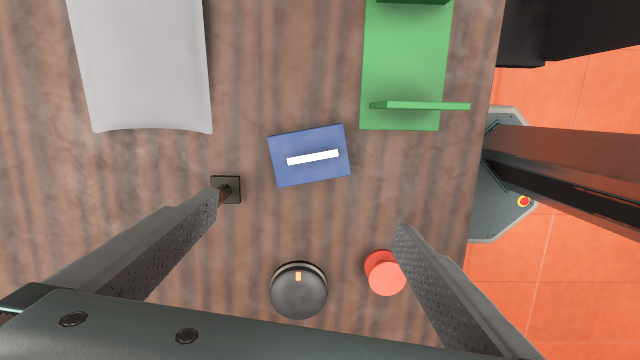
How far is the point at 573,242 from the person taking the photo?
1.460 metres

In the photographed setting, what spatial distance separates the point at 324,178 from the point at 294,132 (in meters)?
0.093

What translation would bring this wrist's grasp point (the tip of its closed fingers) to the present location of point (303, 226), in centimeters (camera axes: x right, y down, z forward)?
(-2.3, 5.7, 33.2)

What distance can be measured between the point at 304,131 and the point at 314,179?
0.083 m

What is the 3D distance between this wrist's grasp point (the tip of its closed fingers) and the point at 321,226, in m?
0.338

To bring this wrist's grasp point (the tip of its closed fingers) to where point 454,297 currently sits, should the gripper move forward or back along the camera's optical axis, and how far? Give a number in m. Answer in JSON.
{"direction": "back", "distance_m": 0.080}

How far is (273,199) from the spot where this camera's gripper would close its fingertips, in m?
0.327

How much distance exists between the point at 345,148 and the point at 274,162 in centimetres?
12.2

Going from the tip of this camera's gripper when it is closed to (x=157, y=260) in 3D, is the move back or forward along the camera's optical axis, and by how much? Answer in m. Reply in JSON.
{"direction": "back", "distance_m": 0.083}

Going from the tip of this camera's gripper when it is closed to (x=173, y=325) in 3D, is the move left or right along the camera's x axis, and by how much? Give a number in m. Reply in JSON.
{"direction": "left", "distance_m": 0.025}

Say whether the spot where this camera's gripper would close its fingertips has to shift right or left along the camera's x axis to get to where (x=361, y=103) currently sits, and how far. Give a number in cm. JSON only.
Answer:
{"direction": "right", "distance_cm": 7.8}

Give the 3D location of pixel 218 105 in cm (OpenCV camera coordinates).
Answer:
(-17.1, -12.5, 48.2)

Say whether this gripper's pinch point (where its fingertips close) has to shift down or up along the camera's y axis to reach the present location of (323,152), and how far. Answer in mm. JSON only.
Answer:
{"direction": "up", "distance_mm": 75}

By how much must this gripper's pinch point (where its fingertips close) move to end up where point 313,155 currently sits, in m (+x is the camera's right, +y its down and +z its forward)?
(-0.002, -0.070, 0.264)

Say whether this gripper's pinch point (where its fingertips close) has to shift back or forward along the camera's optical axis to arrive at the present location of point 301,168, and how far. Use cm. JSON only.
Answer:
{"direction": "forward", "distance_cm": 28.3}

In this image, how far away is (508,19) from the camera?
76.6 cm

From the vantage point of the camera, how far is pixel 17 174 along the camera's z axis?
0.500m

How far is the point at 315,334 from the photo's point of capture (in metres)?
0.071

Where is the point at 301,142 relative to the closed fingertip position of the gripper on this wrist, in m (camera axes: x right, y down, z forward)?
(-0.023, -0.092, 0.272)

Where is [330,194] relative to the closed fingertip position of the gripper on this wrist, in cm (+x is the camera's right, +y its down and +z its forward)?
(2.8, -0.3, 31.8)
